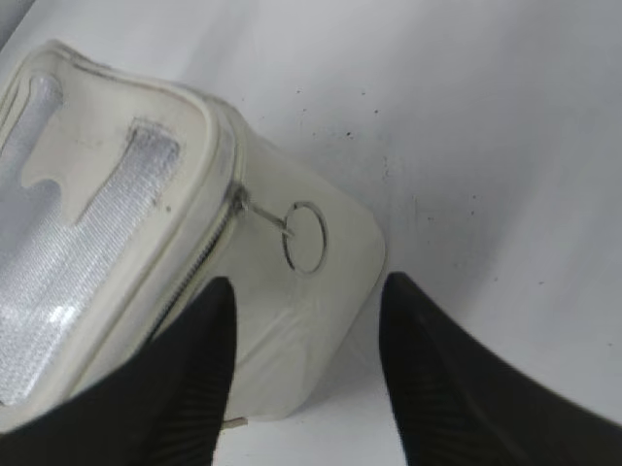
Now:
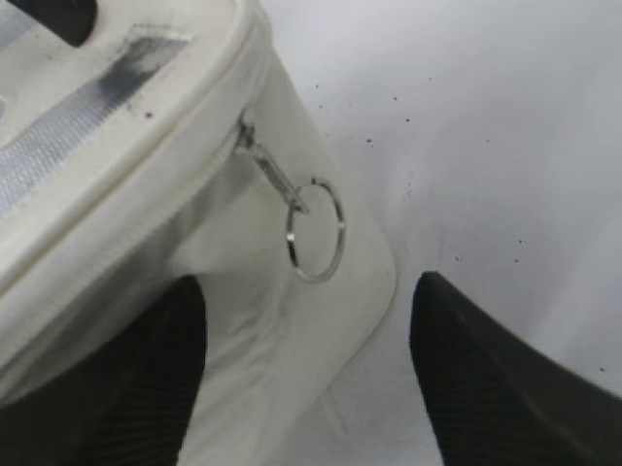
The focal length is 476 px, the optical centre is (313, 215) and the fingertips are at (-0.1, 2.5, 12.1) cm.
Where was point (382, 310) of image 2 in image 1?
[378, 270]
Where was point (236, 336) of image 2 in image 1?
[265, 329]
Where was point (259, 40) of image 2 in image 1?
[226, 143]
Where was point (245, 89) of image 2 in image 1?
[223, 179]
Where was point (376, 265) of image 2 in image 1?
[367, 240]
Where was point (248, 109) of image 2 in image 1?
[232, 185]
